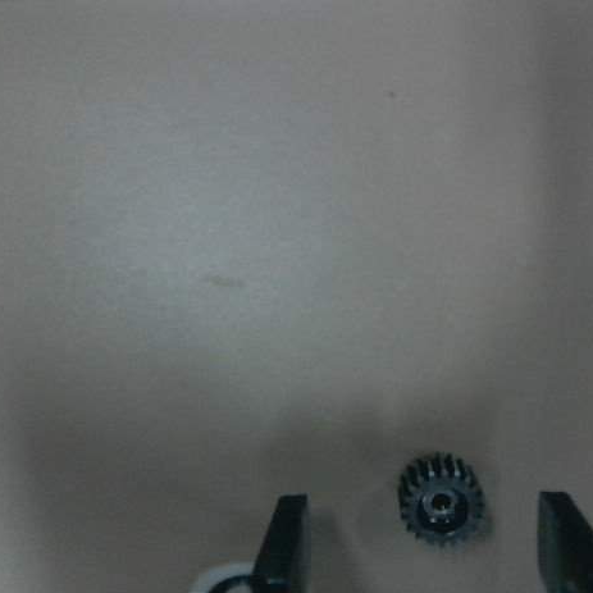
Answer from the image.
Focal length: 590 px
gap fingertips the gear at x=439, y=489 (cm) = 1.2
